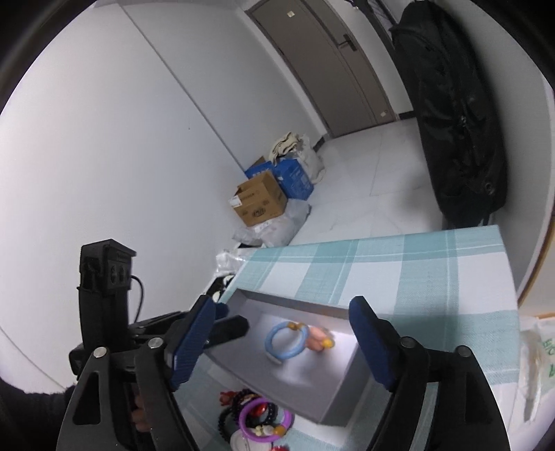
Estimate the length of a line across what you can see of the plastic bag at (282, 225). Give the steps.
Real size: about 42.7 cm
Endpoints: (249, 245), (310, 209)
Apparent size = sqrt((310 - 249)^2 + (245 - 209)^2) = 71 px
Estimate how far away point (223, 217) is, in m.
1.272
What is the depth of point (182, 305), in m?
1.034
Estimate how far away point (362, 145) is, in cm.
173.1
